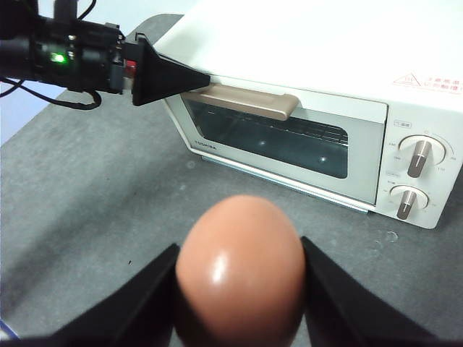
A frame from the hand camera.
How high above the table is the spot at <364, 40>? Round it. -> It's 0.20 metres up.
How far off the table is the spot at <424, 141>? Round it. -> It's 0.17 metres up.
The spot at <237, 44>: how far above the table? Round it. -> It's 0.20 metres up.
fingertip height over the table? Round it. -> The drop is 0.28 metres.
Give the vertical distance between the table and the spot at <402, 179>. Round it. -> Its height is 0.10 metres.
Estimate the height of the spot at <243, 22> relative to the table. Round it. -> It's 0.20 metres up.
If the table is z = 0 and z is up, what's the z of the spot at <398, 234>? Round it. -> Its height is 0.00 metres.
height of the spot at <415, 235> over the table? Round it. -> Its height is 0.00 metres.
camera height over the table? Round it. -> The camera is at 0.40 metres.
